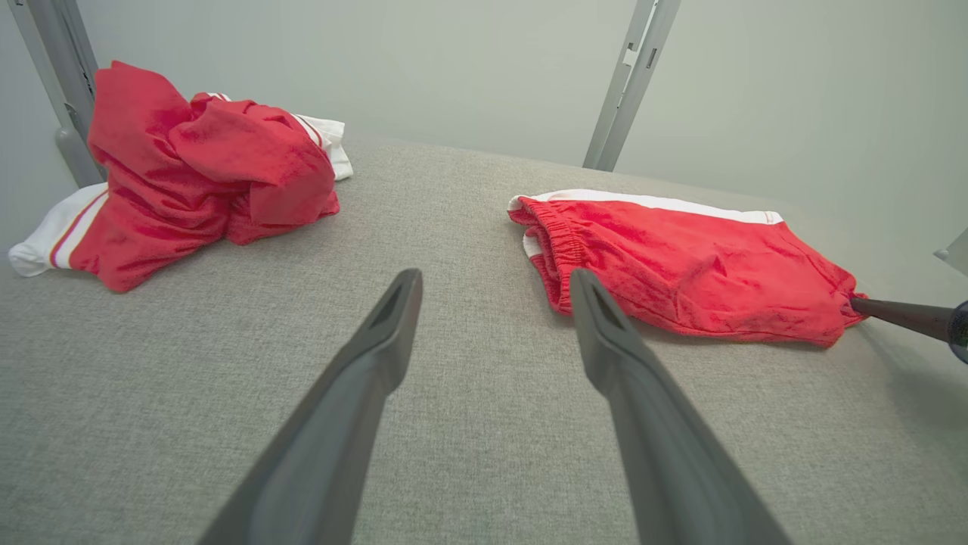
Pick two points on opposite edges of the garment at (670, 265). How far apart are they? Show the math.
Physical size ≈ 28.8 cm
Edge pixels: (524, 246), (854, 289)
Apparent size = sqrt((854 - 524)^2 + (289 - 246)^2) = 333 px
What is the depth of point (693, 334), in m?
0.244
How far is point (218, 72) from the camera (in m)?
0.677
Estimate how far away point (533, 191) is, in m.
0.395
